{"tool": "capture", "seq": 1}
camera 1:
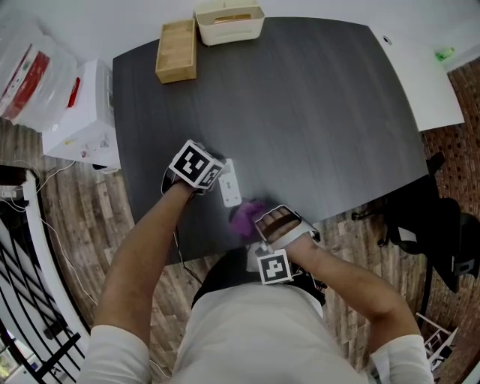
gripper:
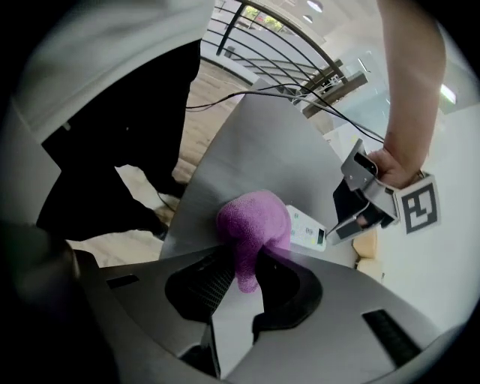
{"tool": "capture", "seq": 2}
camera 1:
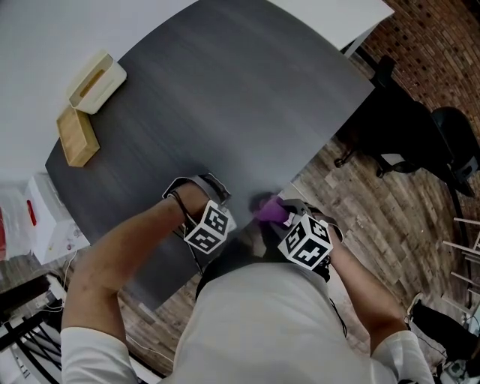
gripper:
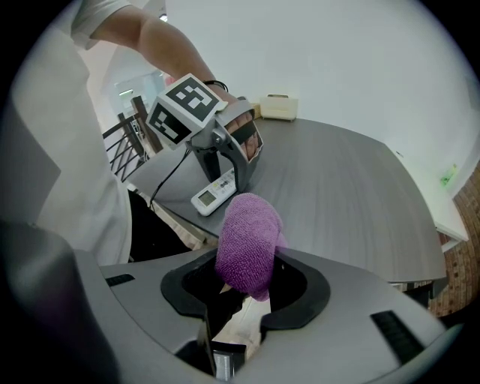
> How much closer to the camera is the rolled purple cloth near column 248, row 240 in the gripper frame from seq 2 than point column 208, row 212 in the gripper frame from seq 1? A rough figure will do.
6 cm
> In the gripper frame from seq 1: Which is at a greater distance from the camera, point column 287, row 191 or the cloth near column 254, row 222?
Point column 287, row 191
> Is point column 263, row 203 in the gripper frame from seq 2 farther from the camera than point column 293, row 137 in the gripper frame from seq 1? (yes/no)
No
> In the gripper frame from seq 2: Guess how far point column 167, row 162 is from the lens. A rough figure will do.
Approximately 38 cm
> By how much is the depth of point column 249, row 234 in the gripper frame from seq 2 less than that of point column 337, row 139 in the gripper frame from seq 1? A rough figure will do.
39 cm
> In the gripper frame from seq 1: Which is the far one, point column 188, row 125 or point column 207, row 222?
Point column 188, row 125
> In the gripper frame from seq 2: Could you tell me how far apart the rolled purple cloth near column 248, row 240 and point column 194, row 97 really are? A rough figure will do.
Approximately 16 cm
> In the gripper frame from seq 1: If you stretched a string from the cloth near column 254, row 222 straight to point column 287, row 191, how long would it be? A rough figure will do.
Approximately 15 cm
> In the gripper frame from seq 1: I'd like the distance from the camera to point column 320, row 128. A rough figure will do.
Approximately 53 cm
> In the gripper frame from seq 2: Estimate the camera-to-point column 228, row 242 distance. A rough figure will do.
Approximately 8 cm
